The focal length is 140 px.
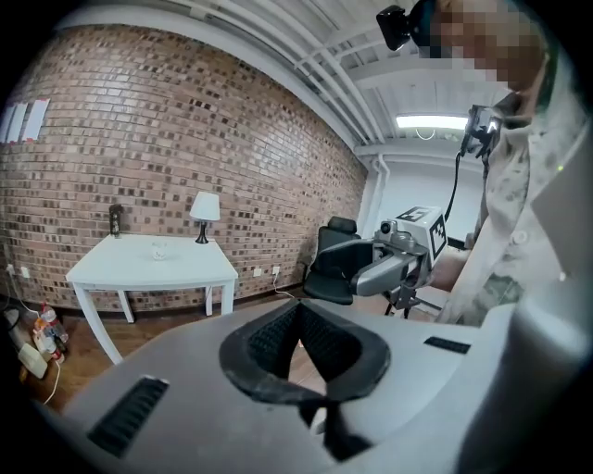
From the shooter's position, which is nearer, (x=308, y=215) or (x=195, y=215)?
(x=195, y=215)

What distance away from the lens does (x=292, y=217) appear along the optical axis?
1.643 meters

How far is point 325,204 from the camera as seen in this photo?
2032mm

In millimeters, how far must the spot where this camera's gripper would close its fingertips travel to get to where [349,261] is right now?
139

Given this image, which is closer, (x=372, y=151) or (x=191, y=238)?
(x=191, y=238)

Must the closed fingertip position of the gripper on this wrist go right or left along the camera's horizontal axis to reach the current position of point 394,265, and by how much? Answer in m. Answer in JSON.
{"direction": "right", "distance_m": 0.101}

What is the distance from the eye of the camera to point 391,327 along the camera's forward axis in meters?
0.061

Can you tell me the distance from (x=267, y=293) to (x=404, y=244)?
1.782 meters

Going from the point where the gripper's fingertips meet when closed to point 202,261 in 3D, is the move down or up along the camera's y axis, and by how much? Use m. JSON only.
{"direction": "down", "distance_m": 0.094}

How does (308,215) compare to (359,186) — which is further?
(359,186)

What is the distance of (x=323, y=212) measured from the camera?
2.058 m

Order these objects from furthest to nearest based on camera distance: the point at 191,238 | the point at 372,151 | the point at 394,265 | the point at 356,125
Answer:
the point at 372,151, the point at 356,125, the point at 191,238, the point at 394,265

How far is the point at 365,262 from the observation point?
220 millimetres

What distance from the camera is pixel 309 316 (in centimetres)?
9.1

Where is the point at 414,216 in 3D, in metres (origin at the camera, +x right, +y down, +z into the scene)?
(0.178, -0.028, 0.175)

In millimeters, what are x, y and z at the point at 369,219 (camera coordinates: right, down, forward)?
(1424, -295, 2582)

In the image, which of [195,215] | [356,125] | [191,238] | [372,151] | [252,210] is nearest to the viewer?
[195,215]

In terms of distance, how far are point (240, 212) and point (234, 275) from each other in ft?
2.280

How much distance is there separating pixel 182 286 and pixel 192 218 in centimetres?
63.6

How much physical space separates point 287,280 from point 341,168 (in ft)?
6.307

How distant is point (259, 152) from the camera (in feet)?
3.741

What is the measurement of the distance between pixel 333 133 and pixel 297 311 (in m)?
2.288

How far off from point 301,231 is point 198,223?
3.943 ft

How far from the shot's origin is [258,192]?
1.253 metres

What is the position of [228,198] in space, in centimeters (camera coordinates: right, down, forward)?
(-57.6, -30.3, 108.2)

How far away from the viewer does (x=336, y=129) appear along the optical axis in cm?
173.8

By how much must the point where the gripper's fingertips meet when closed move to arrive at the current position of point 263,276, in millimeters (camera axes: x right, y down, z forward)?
(-403, 437, 1471)
